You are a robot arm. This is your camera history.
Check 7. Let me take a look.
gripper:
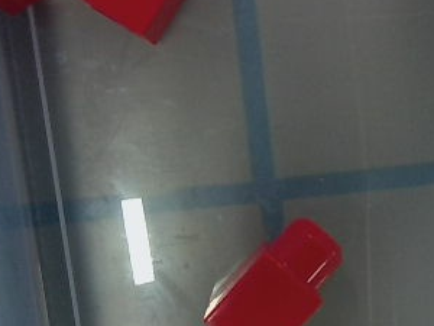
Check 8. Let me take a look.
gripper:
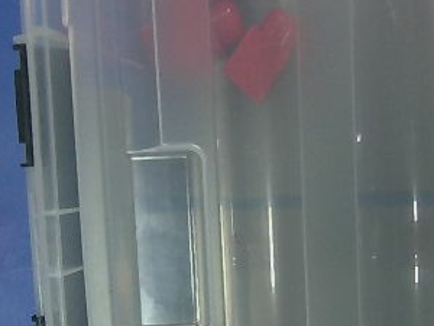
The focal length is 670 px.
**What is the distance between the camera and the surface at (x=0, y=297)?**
~46.8 centimetres

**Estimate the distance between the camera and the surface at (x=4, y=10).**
~46.6 centimetres

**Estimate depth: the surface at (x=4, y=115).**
~46.8 centimetres

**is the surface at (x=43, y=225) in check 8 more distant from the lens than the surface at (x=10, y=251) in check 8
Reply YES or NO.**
NO

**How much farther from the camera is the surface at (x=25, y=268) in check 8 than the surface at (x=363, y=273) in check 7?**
17.7 centimetres

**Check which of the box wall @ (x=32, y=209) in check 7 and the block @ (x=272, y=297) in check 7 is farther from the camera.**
the box wall

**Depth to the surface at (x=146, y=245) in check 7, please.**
~29.4 centimetres

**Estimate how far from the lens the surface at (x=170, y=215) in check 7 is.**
~29.3 centimetres

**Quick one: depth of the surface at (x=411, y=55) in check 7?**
~28.5 centimetres

